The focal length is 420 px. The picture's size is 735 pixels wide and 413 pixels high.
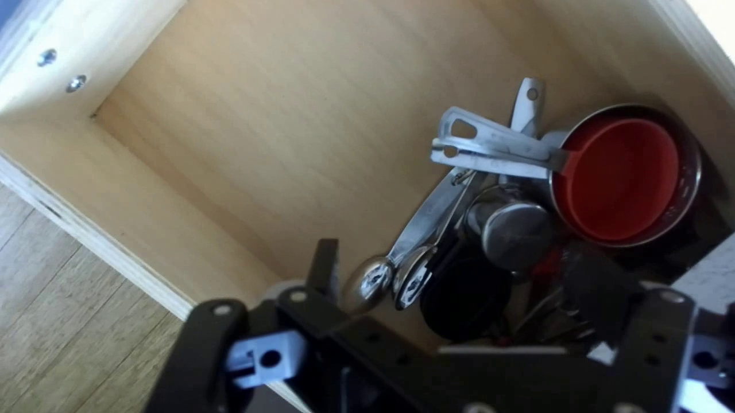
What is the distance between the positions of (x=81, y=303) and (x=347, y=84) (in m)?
1.231

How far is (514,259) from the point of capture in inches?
10.30

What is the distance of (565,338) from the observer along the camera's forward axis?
293 millimetres

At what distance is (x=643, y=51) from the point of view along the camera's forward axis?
0.701 feet

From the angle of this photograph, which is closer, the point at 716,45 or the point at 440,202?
the point at 716,45

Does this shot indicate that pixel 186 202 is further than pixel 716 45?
Yes

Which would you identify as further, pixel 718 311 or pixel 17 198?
pixel 17 198

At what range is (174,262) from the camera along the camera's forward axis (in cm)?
21.8

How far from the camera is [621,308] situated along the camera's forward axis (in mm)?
126

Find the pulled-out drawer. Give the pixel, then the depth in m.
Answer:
(344, 114), 0.269 m

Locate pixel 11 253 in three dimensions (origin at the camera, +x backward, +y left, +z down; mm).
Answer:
(-1118, 951, 120)

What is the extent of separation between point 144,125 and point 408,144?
169mm

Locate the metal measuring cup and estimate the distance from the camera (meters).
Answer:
(688, 180), 0.242 meters

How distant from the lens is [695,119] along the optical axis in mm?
225

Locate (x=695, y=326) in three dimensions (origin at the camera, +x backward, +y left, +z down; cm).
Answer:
(-10.8, -8.4, 3.0)

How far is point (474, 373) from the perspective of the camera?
0.276 feet

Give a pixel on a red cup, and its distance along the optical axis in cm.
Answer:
[622,178], 26.7 cm

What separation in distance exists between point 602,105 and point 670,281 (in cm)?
13.3

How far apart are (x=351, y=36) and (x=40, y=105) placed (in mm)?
170

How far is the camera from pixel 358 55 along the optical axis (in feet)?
0.855
